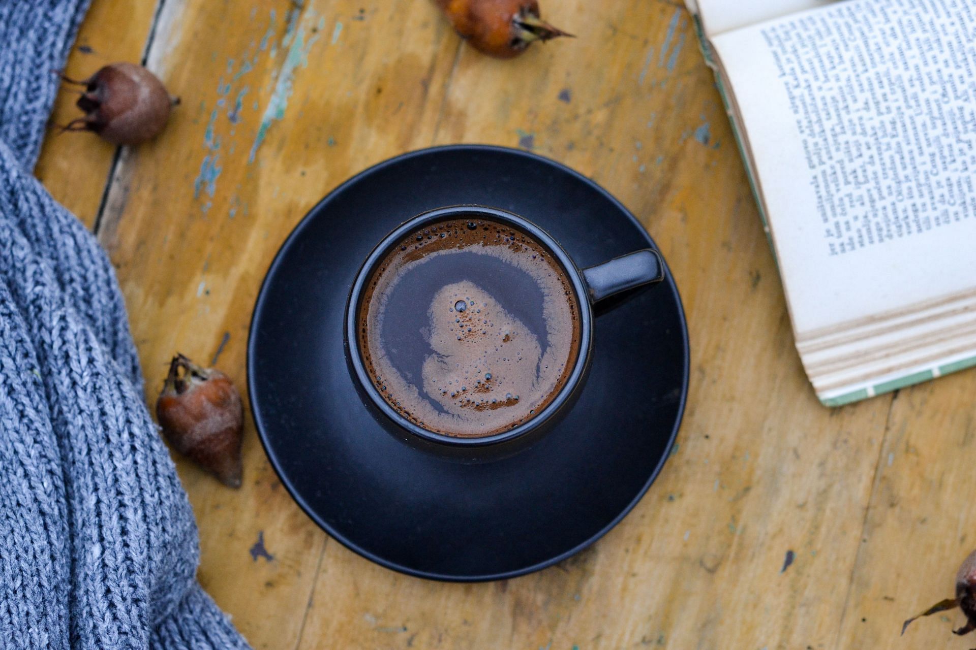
Q: Measure the brown dried fruit at pixel x=203, y=418 for me, longest side. Answer in cm.
A: Around 4.5 cm long.
Q: width of the brown dried fruit at pixel x=203, y=418? Answer in cm.
A: Maybe 2.6 cm.
Q: How wide should I open the fingers to get around the dark coffee at pixel x=469, y=327? Answer in cm.
A: 6.1 cm, roughly.
Q: Before the grasp: does the black saucer at pixel x=424, y=484 fit within a 20 cm grip aperture?
A: yep
Q: Tell me how wide the black coffee cup at pixel x=569, y=390 is. Answer in cm.
A: Something like 6.5 cm.
Q: Tell me the distance from the viewpoint to the black coffee cup at pixel x=569, y=390. Answer in cm.
A: Its depth is about 32.3 cm.
Q: Where along the depth axis is the brown dried fruit at pixel x=203, y=418, counting from the camera? Answer in cm.
A: About 38.1 cm from the camera.
